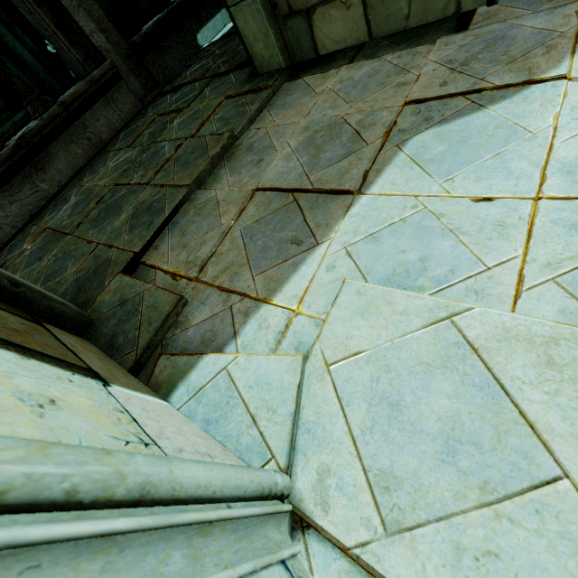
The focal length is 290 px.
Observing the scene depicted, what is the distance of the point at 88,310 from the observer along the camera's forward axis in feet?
7.42

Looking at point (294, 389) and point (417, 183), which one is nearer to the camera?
point (294, 389)

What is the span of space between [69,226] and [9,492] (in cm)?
400

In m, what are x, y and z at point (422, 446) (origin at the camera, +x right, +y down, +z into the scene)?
(0.44, 0.53, 0.96)

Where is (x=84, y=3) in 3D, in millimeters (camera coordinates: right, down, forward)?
(-3039, -4246, 4293)

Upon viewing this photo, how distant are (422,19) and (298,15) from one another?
1196 millimetres

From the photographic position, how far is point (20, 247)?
3799 millimetres

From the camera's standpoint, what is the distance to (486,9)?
7.93 feet

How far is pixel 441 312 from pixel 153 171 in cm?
329

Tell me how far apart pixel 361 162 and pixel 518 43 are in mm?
1293

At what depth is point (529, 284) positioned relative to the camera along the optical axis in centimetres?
116

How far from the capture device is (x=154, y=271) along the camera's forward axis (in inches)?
92.3

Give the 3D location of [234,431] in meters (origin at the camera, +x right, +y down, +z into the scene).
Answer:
(-0.23, 0.61, 1.23)

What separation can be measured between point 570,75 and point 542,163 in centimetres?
71

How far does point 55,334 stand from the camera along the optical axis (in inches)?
64.2

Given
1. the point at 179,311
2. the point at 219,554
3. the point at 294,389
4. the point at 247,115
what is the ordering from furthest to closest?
the point at 247,115
the point at 179,311
the point at 294,389
the point at 219,554

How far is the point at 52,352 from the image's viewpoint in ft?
4.00

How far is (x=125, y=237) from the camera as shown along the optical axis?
2715 mm

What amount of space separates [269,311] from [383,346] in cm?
65

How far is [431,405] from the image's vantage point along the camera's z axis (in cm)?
102

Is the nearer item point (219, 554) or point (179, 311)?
point (219, 554)

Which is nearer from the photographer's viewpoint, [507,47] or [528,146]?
[528,146]

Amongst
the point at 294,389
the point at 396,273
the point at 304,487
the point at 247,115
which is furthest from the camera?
the point at 247,115
